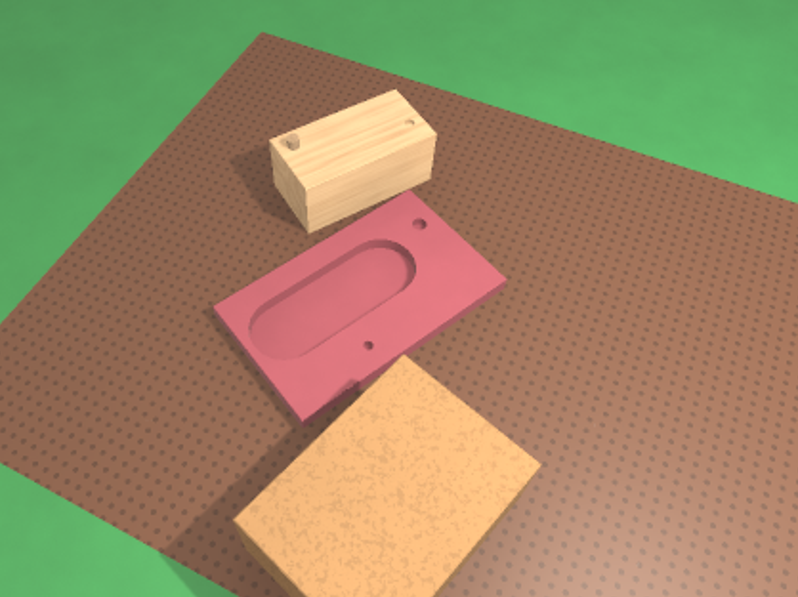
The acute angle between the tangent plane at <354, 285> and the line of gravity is 90 degrees.
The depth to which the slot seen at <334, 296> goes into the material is 1.0 cm.
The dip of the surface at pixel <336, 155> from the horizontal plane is 0 degrees.
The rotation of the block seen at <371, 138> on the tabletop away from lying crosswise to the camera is 32 degrees.
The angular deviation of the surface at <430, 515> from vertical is 90 degrees.
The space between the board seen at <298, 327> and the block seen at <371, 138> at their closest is 0.9 cm.
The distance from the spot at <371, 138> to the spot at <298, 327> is 15.0 cm.
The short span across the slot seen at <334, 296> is 5.0 cm.
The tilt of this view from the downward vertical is 33 degrees.
